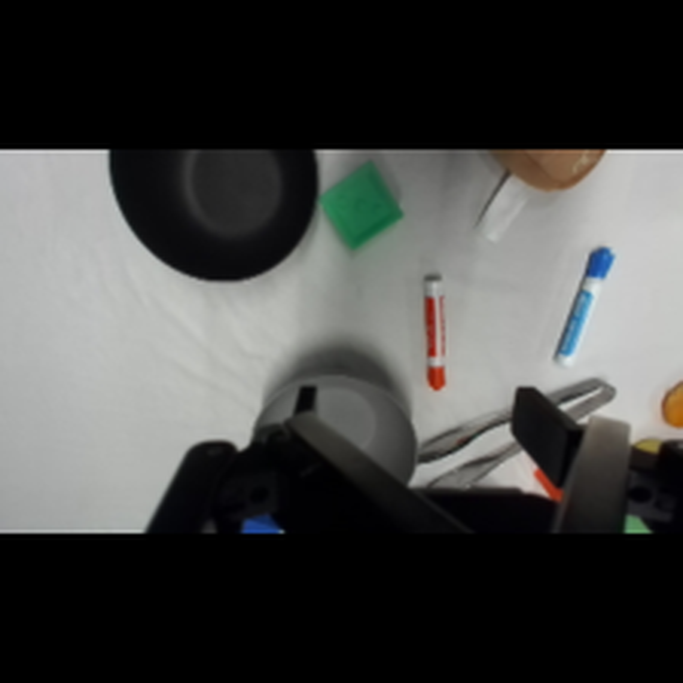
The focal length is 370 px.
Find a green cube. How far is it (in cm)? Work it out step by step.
Pixel: (361, 208)
Edges: (333, 224), (387, 190)
Apparent span = √((387 − 333)² + (224 − 190)²) = 64 px
True span ≈ 5.5 cm
Depth = focal length × true span ÷ apparent span = 370 × 5.5 ÷ 64 = 31.8 cm
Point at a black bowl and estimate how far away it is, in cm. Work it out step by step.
Pixel: (208, 214)
Edges: (126, 214), (312, 214)
Apparent span = 312 − 126 = 186 px
True span ≈ 17.1 cm
Depth = focal length × true span ÷ apparent span = 370 × 17.1 ÷ 186 = 34.0 cm
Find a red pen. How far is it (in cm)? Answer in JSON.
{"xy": [434, 297], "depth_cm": 38.8}
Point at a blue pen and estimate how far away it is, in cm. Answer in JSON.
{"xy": [602, 263], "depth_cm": 37.5}
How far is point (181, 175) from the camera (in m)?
0.365
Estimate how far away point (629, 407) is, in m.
0.431
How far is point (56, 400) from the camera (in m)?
0.452
